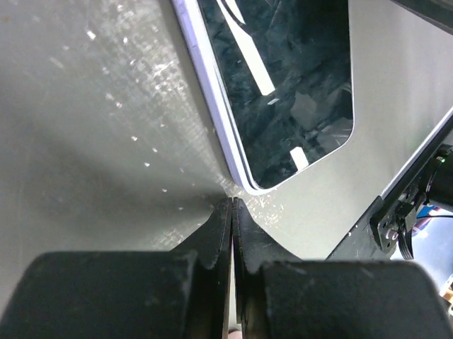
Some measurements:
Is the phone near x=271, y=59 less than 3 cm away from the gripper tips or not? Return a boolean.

False

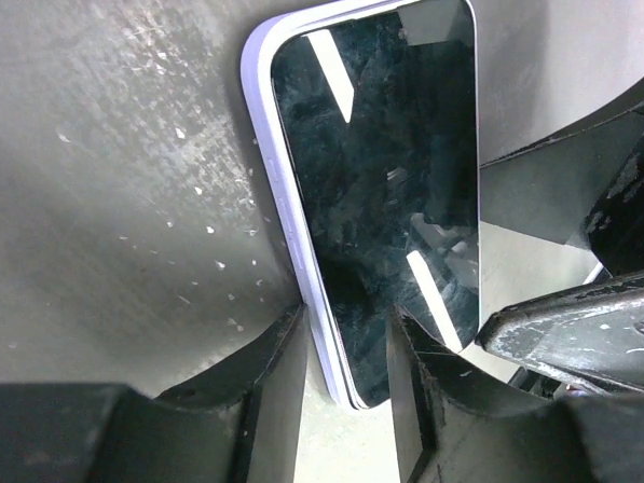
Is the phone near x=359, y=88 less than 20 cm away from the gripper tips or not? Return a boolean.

True

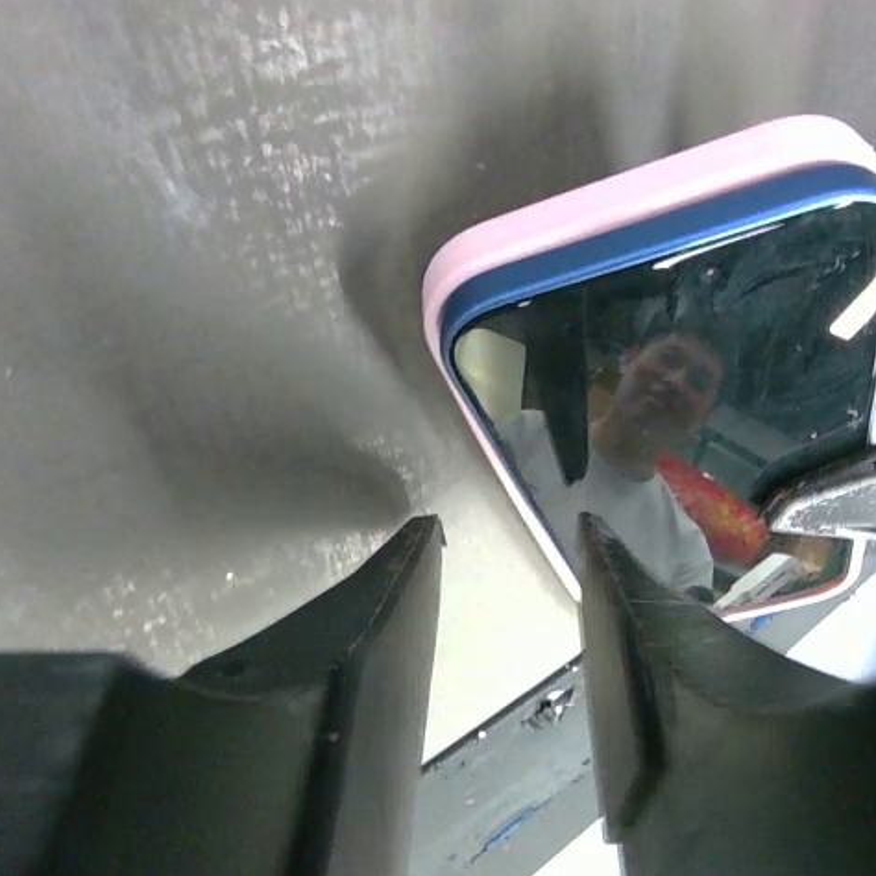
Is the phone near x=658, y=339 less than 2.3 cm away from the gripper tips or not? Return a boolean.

False

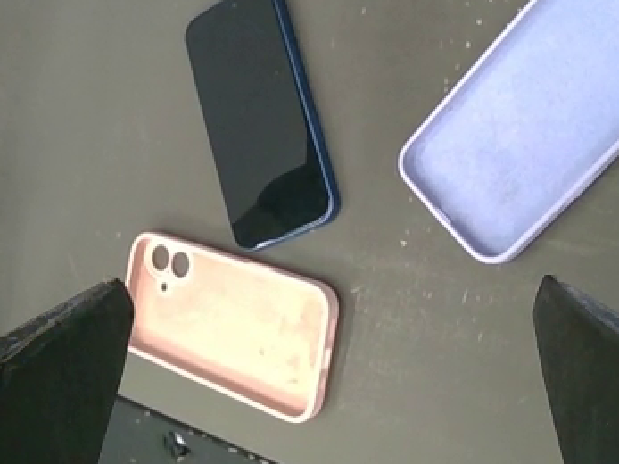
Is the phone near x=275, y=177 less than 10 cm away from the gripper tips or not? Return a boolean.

False

